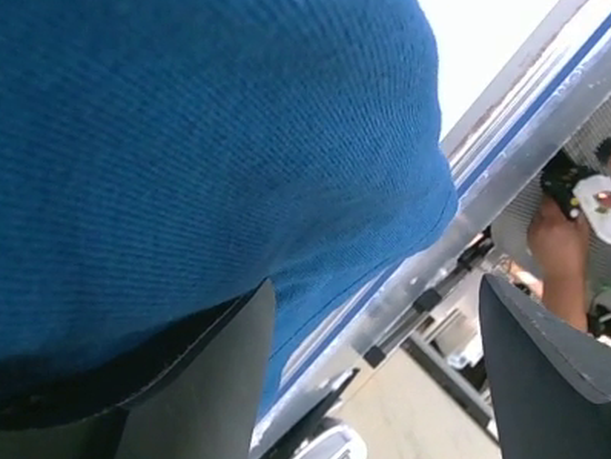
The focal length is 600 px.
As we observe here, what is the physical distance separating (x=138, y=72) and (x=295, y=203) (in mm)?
53

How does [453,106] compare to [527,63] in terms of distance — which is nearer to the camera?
[453,106]

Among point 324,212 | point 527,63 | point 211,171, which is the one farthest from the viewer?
point 527,63

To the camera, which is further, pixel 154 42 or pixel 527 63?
pixel 527 63

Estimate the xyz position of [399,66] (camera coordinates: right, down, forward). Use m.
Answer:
(0.018, -0.031, 0.112)

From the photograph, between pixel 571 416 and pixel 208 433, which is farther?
pixel 208 433

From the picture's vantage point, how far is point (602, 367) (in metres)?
0.084

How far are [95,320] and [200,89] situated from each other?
4.0 centimetres

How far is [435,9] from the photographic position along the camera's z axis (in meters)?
0.114

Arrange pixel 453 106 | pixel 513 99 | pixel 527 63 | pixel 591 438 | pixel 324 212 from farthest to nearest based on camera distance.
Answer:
pixel 513 99
pixel 527 63
pixel 453 106
pixel 324 212
pixel 591 438

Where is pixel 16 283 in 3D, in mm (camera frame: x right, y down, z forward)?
(-37, 7, 82)

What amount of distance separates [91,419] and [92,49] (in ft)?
0.131

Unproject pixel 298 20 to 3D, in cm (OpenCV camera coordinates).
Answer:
(-0.1, -3.0, 8.7)

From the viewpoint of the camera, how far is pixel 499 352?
12.4 centimetres

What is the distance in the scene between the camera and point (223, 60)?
0.084m

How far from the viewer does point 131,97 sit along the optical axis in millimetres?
78

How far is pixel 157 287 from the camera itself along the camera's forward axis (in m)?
0.106

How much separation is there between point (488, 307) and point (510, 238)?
2.719 feet

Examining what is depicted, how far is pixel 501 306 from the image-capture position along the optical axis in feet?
0.401

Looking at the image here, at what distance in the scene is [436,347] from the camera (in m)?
2.752

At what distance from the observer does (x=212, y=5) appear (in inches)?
2.98

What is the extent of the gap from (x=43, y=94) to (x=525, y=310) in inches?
3.46

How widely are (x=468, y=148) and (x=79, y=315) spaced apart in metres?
0.182
